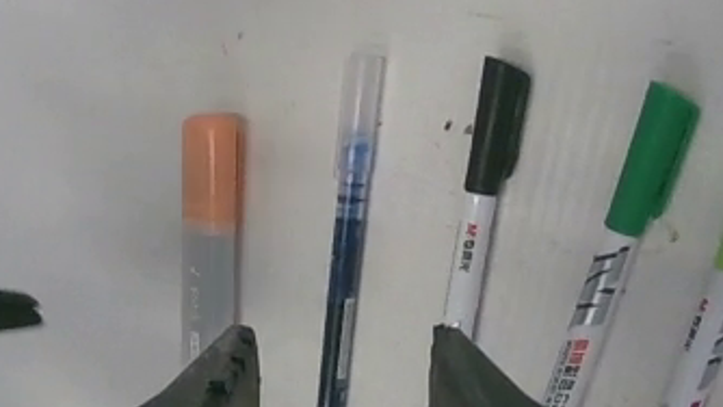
Q1. Along the image's horizontal axis, which side of the jaws does the orange cap @ 213,139 fall on?
[A] right
[B] left
A1. [B]

Q2. Is the white pen @ 503,98 horizontally offset to the right of the gripper?
[A] No
[B] Yes
A2. [B]

Q3. in the frame, does the white pen @ 503,98 sit left or right of the dark blue pen @ 362,85?
[A] right
[B] left
A3. [A]

